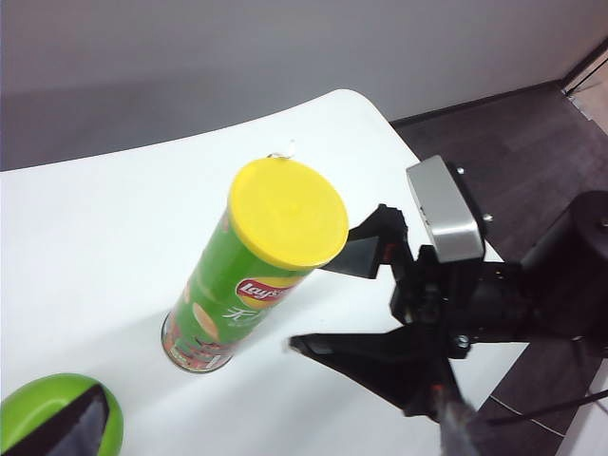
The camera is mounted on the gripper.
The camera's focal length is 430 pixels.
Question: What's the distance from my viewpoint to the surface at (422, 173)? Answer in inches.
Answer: 10.1 inches

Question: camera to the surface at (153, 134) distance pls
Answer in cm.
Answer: 101.1 centimeters

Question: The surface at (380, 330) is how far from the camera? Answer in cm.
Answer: 47.3 centimeters

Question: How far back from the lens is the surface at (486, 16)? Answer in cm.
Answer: 151.1 centimeters

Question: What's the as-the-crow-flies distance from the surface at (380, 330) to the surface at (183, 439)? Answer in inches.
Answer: 8.9 inches

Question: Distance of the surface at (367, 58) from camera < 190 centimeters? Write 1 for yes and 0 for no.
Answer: 1

